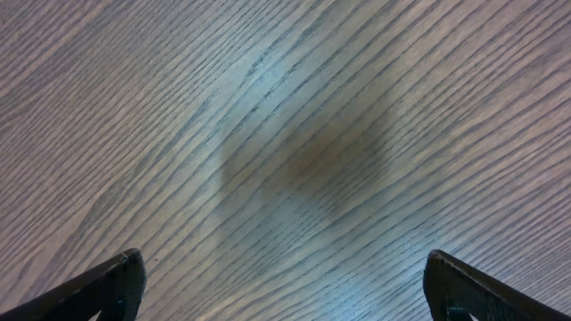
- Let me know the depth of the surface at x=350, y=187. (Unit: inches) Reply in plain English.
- The estimated depth of the surface at x=350, y=187 from the camera is 8.0 in.
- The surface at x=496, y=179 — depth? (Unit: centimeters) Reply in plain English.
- Seen from the camera, the surface at x=496, y=179 lies at a depth of 19.6 cm.
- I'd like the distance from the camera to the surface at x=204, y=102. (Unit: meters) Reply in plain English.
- The camera sees the surface at x=204, y=102 at a depth of 0.199 m.
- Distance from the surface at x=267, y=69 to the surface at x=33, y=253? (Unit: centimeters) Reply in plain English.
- Measured point to point, the surface at x=33, y=253 and the surface at x=267, y=69 are 23.0 cm apart.
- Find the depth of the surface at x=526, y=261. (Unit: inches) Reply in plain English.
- The surface at x=526, y=261 has a depth from the camera of 8.0 in.
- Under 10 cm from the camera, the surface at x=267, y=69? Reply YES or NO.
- NO
